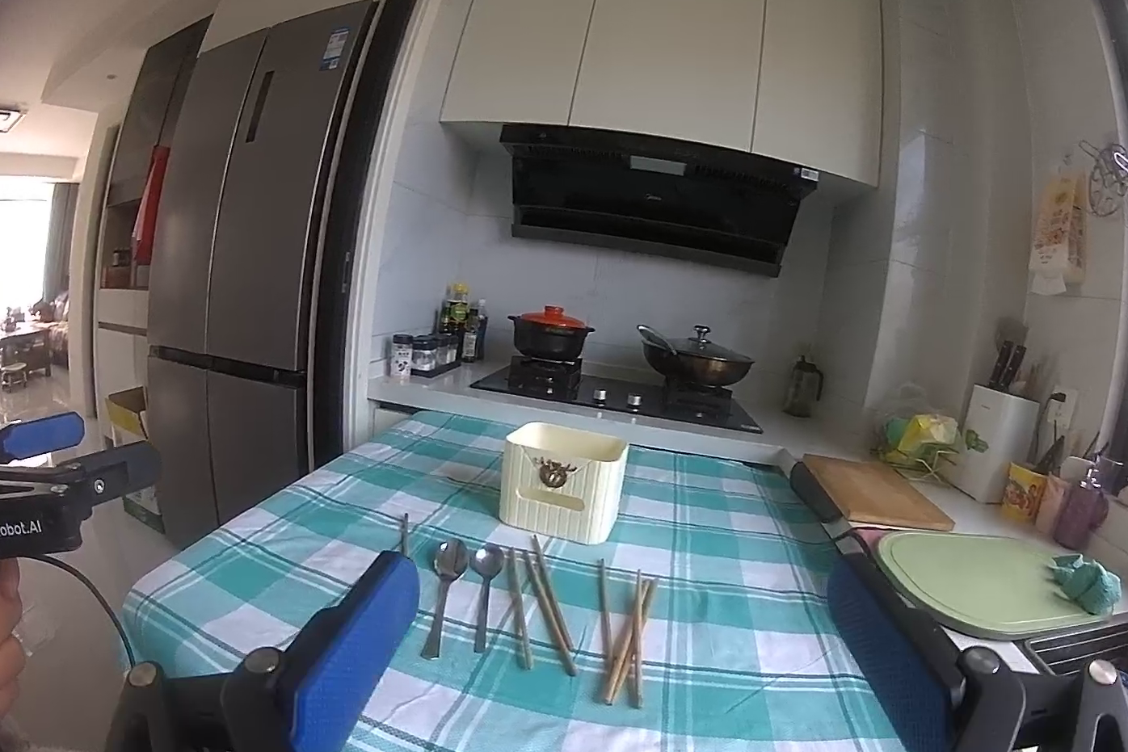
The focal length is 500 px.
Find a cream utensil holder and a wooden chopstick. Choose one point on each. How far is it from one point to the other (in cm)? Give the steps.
Cream utensil holder: at (560, 476), depth ≈ 66.1 cm
Wooden chopstick: at (570, 666), depth ≈ 42.1 cm
Offset in the image plane ≈ 15.4 cm
Depth offset = 66.1 − 42.1 = 24.0 cm
Total distance = √(offset in the image plane² + depth offset²) = √(15.4² + 24.0²) = 28.5 cm
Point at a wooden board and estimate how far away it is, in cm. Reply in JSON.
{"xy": [870, 495], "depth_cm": 79.8}
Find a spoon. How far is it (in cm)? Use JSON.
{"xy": [452, 556], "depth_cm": 55.0}
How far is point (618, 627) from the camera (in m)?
0.500
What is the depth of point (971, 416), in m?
0.950
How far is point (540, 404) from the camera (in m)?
1.194
